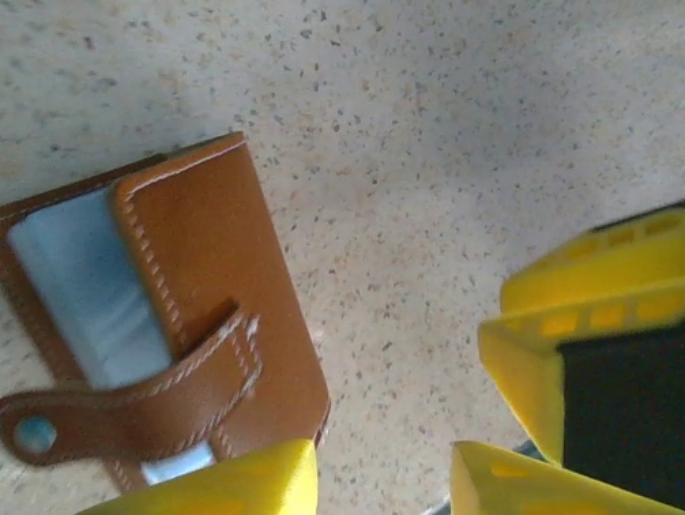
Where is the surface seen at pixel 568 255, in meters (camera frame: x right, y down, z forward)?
(0.072, -0.001, 0.165)

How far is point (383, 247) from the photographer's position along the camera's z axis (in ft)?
0.74

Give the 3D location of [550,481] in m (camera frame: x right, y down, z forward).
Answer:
(0.029, 0.031, 0.070)

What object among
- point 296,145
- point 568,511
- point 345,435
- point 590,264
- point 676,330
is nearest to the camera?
point 568,511

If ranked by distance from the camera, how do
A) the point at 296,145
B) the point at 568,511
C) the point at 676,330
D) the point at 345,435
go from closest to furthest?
1. the point at 568,511
2. the point at 676,330
3. the point at 296,145
4. the point at 345,435

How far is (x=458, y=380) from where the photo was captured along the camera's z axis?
0.853ft

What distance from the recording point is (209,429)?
0.13 metres

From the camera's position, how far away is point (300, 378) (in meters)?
0.18

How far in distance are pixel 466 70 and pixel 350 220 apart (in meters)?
0.09

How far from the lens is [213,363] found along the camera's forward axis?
0.427 ft

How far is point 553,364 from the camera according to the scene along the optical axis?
0.387 ft

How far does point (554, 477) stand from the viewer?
7.1 centimetres

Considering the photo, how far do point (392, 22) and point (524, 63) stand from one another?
77 millimetres

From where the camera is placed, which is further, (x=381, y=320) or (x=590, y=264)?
(x=381, y=320)

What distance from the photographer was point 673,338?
0.10 meters

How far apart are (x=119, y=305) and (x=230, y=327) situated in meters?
0.05

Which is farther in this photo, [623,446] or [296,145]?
[296,145]

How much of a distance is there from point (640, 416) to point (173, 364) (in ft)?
0.35

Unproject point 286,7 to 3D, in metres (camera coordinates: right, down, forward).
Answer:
(-0.019, -0.088, 0.190)

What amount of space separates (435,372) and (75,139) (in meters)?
0.18

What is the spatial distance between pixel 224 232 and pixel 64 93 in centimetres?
6.7

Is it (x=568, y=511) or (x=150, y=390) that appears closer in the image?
(x=568, y=511)

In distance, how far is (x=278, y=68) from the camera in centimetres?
19.2
